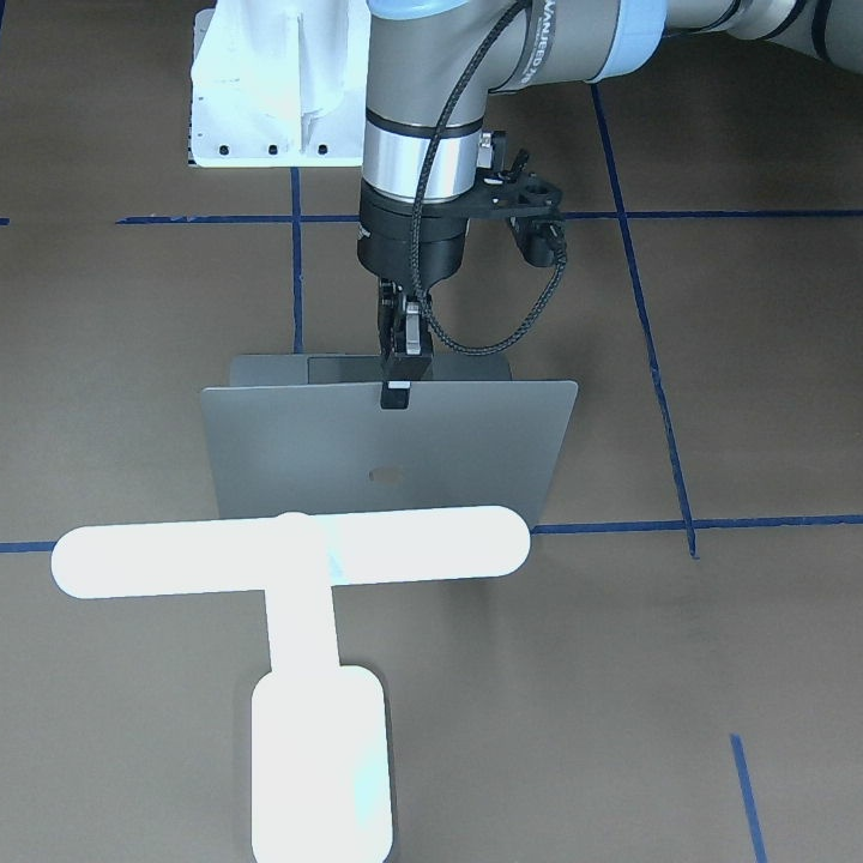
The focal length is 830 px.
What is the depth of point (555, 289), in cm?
96.8
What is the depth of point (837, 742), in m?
0.778
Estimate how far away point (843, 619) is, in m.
0.824
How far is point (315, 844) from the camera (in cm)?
41.8
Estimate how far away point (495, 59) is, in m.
0.481
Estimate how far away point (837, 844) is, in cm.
74.2
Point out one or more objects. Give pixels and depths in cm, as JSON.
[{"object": "white desk lamp", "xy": [320, 783], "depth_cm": 42.5}]
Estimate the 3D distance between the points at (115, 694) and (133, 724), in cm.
3.3
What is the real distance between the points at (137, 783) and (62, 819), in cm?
6.8
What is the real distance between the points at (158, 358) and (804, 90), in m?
0.939
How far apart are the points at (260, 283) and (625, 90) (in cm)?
57.6
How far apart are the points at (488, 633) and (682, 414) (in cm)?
33.7
